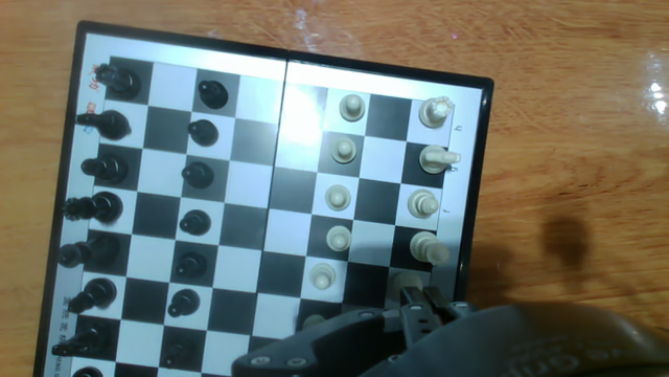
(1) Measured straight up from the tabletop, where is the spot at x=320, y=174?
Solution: around 1.5cm
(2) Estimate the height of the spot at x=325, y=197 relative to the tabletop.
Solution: around 1.6cm
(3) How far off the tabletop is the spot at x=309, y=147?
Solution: around 1.5cm
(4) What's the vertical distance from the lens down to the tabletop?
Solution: around 26.6cm
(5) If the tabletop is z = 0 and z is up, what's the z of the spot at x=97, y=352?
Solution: around 1.5cm
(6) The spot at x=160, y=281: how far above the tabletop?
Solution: around 1.5cm
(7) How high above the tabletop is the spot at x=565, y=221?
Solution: around 0.0cm
